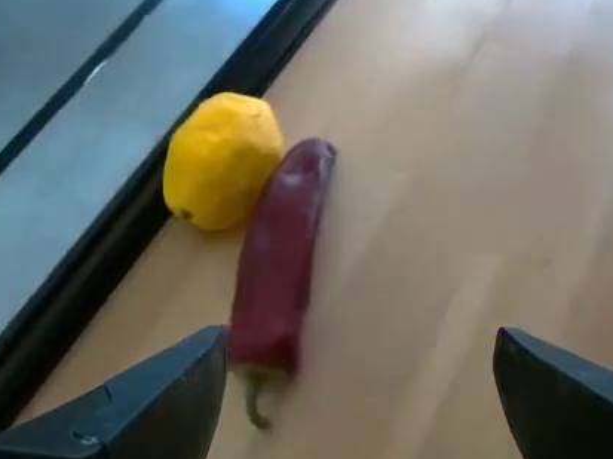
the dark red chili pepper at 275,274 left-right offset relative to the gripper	2.9 cm left
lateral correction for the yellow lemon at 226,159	5.2 cm left
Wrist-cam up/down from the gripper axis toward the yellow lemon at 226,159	Up
